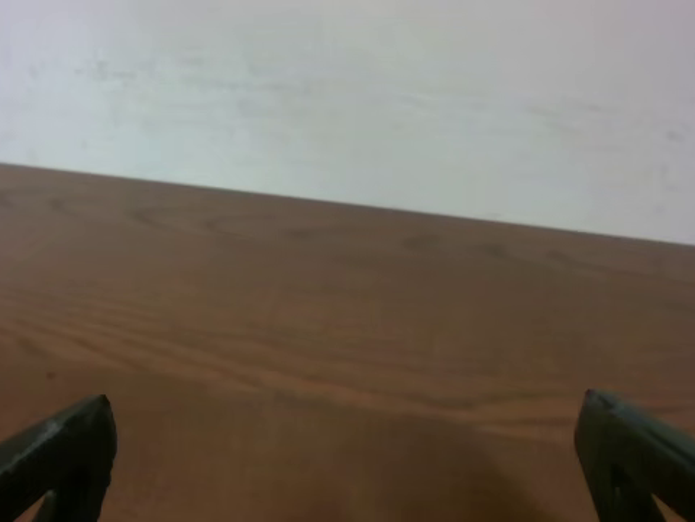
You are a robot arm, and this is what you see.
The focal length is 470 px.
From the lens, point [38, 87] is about 0.613 metres away.
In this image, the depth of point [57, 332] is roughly 0.366 metres.
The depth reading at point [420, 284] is 0.461 metres.
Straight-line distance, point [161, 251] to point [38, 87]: 0.335 metres.
